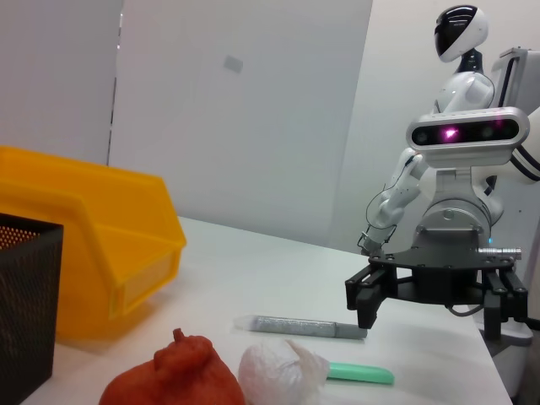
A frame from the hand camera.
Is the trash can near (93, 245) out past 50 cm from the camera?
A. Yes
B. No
B

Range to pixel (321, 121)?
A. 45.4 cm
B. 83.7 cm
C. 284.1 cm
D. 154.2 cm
B

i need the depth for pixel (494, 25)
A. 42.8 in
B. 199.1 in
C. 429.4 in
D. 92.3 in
D

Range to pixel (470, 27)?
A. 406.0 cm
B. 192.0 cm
B

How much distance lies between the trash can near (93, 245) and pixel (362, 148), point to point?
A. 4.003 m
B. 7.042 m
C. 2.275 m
C

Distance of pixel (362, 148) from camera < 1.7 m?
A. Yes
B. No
B

